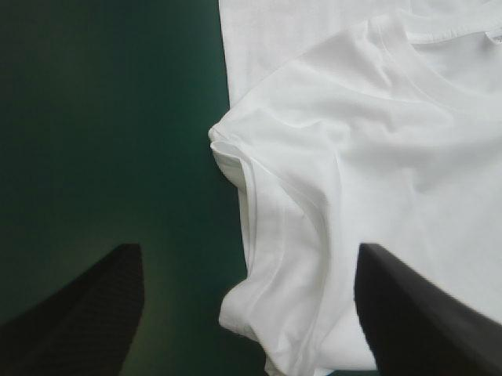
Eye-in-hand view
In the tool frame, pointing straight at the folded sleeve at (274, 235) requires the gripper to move down.
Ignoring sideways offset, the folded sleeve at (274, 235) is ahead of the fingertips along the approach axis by 0.158 meters.
